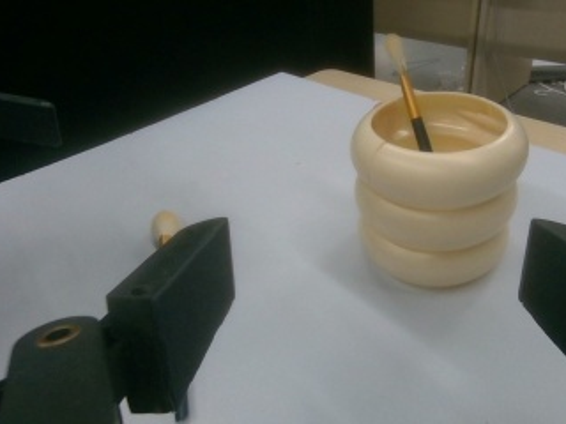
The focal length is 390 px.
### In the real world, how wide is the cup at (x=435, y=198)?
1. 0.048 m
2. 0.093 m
2. 0.093 m

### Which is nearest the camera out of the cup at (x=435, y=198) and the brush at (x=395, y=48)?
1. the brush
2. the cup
2. the cup

